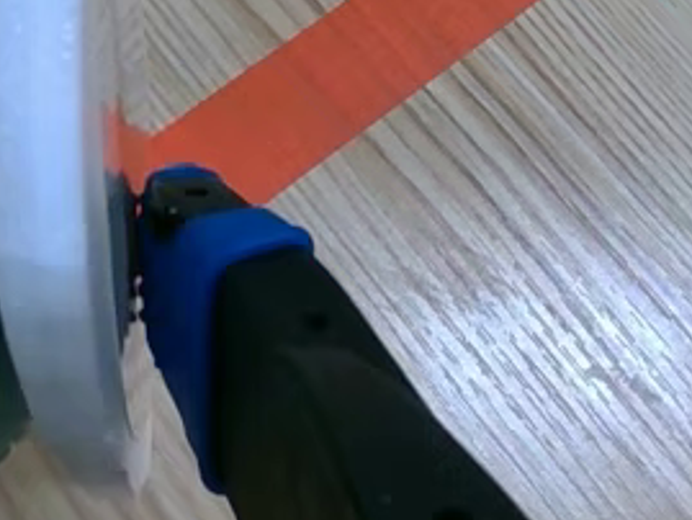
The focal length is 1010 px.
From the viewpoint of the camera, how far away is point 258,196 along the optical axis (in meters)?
0.166

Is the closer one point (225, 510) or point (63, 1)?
point (63, 1)

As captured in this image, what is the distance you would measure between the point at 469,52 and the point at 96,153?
0.108 metres

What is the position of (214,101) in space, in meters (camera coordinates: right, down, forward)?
(-0.022, -0.027, 0.167)

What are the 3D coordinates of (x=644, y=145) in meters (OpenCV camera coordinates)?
(0.051, -0.020, 0.181)

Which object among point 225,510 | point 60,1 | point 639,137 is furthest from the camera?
point 639,137

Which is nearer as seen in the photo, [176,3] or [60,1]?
[60,1]

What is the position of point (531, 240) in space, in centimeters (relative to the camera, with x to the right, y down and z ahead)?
(3.0, -0.4, 17.4)

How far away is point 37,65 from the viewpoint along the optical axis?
0.078m

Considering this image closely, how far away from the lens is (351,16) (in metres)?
0.174

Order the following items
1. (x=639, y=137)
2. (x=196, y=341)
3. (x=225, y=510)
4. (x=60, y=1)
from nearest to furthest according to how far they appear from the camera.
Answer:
(x=60, y=1)
(x=196, y=341)
(x=225, y=510)
(x=639, y=137)

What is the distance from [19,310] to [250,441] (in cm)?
2.6

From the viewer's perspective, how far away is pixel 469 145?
0.573 ft

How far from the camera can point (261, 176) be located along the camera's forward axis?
0.166 m

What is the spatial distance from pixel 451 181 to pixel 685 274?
1.66 inches

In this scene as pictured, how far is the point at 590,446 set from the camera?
17.0 cm

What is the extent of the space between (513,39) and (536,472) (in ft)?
0.239

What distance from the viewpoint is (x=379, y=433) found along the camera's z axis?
76 millimetres

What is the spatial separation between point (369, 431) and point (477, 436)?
9.3 cm

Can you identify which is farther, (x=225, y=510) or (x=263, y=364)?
(x=225, y=510)

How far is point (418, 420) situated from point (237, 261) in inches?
1.20

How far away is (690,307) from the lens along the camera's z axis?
17.7cm

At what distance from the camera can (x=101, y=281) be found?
8.4 centimetres
